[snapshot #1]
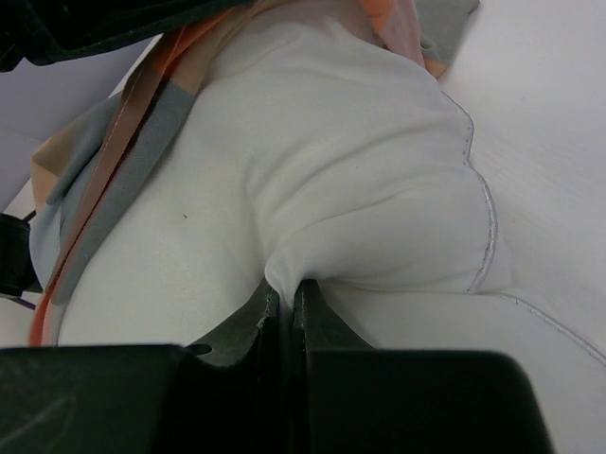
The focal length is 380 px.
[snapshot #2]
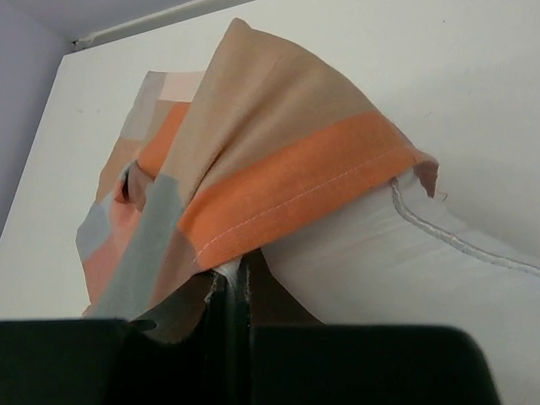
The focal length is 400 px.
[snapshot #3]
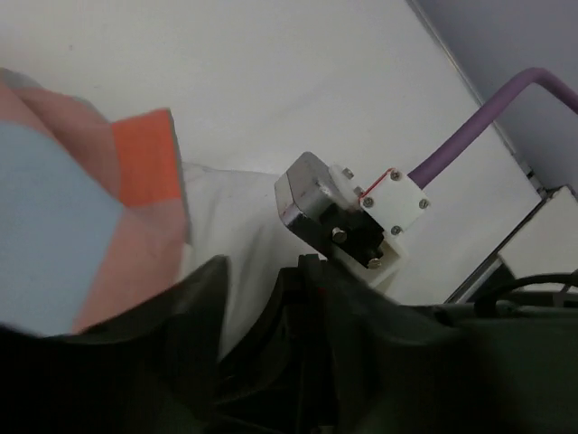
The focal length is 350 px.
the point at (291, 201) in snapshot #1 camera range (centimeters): 13.8
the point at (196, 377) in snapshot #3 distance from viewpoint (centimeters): 9.7
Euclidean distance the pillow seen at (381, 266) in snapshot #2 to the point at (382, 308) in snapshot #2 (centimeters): 3.2
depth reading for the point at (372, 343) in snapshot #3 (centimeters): 6.5
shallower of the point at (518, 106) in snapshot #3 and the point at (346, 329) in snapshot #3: point at (346, 329) in snapshot #3
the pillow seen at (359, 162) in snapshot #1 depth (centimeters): 13.3
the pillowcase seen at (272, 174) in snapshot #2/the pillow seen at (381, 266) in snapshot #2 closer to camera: pillowcase
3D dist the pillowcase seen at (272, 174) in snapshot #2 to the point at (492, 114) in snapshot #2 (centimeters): 26.9
